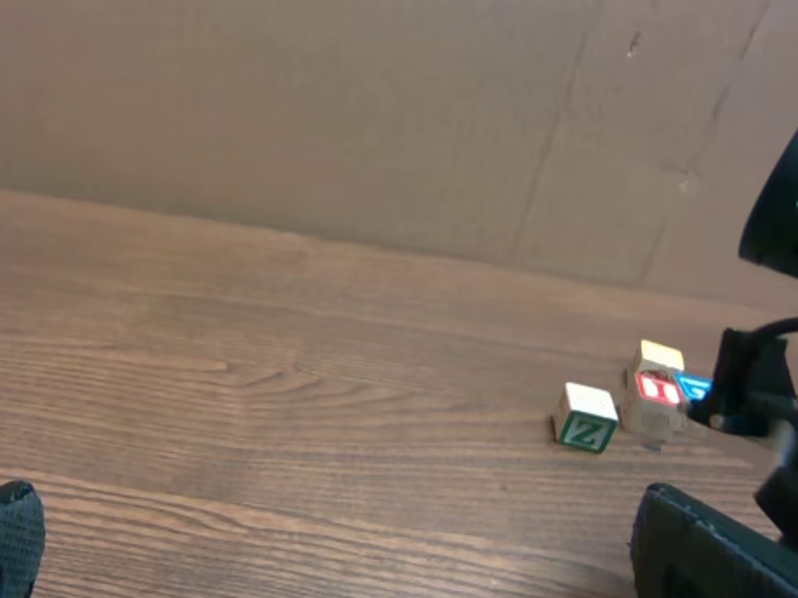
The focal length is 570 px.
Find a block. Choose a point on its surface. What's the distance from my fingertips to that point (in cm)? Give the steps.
Where the fingertips would meet: at (323, 514), depth ≈ 9.5 cm
Block: at (583, 418), depth ≈ 36.3 cm
Ahead = object depth − fingertip depth = 36.3 − 9.5 = 26.8 cm
Right of the fingertips ≈ 16.5 cm
Down from the fingertips ≈ 3.3 cm
Distance = √(ahead² + right² + down²) = √(26.8² + 16.5² + 3.3²) = 31.6 cm
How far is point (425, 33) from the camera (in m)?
0.516
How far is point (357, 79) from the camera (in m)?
0.540
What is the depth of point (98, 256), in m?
0.515
